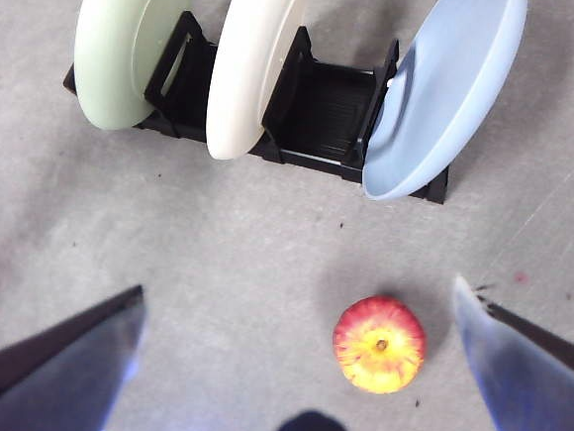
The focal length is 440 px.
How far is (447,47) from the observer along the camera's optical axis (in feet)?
1.213

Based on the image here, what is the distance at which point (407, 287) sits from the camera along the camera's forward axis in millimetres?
392

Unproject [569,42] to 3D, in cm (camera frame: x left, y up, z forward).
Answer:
(-27.0, 16.6, 41.6)

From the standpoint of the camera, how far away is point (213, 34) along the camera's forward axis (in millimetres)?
546

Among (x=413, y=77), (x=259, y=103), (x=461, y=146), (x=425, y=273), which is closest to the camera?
(x=461, y=146)

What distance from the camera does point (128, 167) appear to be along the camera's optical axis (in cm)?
51.7

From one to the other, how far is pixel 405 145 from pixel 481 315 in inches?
11.07

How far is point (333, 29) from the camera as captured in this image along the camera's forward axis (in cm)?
50.1

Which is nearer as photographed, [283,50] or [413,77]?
[283,50]

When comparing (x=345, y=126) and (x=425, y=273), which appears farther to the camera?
(x=345, y=126)

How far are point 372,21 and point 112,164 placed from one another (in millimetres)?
336

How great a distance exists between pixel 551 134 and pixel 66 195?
513mm

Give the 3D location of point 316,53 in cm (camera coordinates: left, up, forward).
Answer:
(-3.3, 18.2, 49.7)

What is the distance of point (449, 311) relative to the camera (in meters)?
0.376

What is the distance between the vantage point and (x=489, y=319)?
9.2 centimetres

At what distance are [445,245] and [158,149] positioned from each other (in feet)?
1.075

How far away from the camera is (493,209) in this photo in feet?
1.280

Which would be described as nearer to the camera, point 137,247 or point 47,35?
point 137,247

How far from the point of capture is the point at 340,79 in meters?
0.465

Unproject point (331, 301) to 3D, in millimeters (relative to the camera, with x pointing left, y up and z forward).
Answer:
(-40, -79, 407)

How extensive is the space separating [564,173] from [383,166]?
0.162 metres

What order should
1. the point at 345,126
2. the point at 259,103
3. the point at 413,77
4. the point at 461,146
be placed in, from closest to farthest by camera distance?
the point at 461,146, the point at 259,103, the point at 413,77, the point at 345,126

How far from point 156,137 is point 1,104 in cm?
25.4
